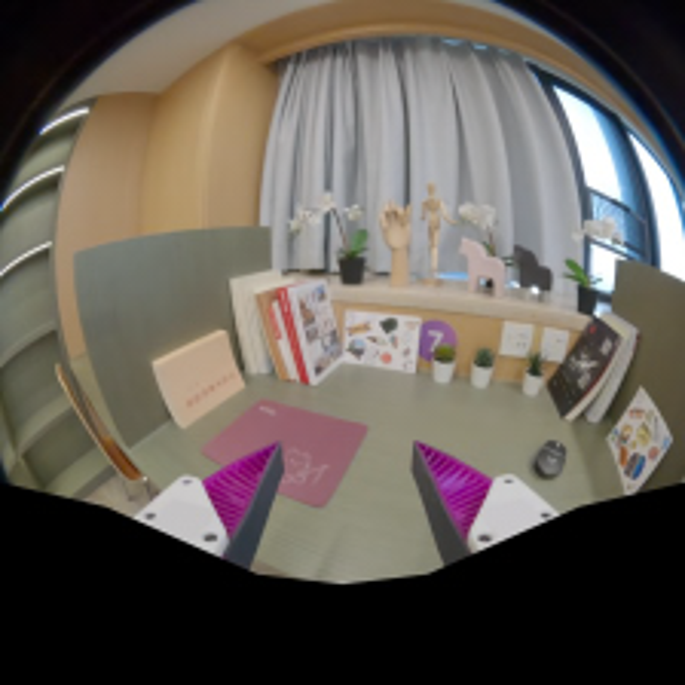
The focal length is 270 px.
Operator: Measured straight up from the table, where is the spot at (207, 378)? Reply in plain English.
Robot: Measured up from the table, the spot at (207, 378) is at 2.7 inches.
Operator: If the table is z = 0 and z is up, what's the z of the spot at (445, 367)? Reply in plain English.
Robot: Relative to the table, the height of the spot at (445, 367) is 1.8 inches.
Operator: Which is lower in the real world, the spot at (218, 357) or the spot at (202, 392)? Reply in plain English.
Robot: Of the spot at (218, 357) and the spot at (202, 392), the spot at (202, 392) is lower.
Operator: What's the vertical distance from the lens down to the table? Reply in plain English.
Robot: The camera is 13.4 inches above the table.
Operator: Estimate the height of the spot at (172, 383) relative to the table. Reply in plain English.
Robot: Measured up from the table, the spot at (172, 383) is at 3.8 inches.
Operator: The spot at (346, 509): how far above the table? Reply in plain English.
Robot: Measured up from the table, the spot at (346, 509) is at 0.0 inches.
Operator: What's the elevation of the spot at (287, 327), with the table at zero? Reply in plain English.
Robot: Measured up from the table, the spot at (287, 327) is at 5.8 inches.
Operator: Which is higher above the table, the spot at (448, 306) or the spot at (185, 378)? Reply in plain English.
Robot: Of the spot at (448, 306) and the spot at (185, 378), the spot at (448, 306) is higher.
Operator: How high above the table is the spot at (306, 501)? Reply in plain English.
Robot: Measured up from the table, the spot at (306, 501) is at 0.0 inches.
